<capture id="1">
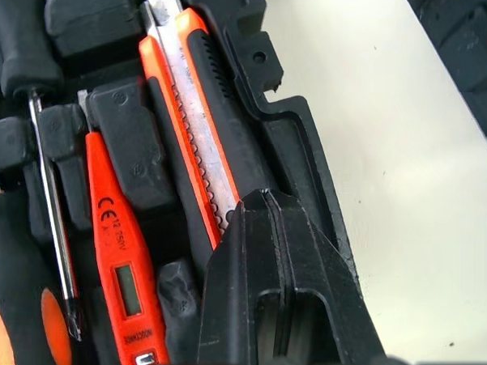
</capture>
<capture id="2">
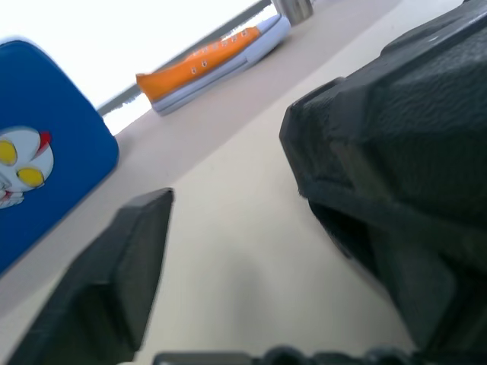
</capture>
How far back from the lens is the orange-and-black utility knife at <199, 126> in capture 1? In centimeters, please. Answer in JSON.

{"result_cm": 11.5}

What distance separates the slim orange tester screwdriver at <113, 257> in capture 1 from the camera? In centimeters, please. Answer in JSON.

{"result_cm": 10.5}

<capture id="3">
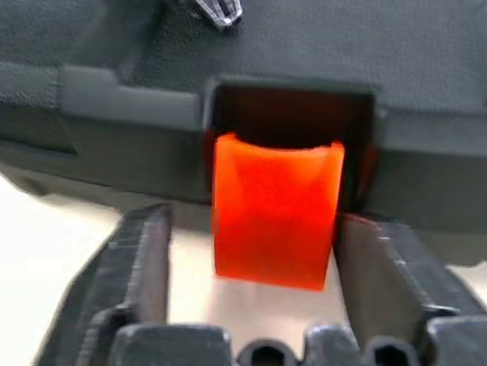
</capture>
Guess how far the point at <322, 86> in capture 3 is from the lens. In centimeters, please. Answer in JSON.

{"result_cm": 9.6}

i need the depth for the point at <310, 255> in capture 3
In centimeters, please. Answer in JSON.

{"result_cm": 9.8}

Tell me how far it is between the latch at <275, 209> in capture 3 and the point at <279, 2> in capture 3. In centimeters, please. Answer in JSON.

{"result_cm": 6.3}

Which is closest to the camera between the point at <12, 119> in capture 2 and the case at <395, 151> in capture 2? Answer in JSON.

{"result": "case at <395, 151> in capture 2"}

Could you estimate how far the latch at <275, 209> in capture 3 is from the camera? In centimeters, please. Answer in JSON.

{"result_cm": 9.5}

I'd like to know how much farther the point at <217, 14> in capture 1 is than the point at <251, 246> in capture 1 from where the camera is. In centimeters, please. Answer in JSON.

{"result_cm": 5.3}

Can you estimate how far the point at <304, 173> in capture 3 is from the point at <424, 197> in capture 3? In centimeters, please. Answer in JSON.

{"result_cm": 3.1}

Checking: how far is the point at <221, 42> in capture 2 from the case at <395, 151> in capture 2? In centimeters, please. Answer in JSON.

{"result_cm": 46.7}

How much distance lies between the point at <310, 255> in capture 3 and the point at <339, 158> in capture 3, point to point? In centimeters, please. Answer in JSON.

{"result_cm": 2.4}

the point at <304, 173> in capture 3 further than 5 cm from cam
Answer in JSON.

{"result": true}

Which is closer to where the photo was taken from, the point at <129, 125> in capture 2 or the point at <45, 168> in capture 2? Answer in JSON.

{"result": "point at <45, 168> in capture 2"}

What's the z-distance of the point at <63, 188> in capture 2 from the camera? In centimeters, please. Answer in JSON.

{"result_cm": 34.9}

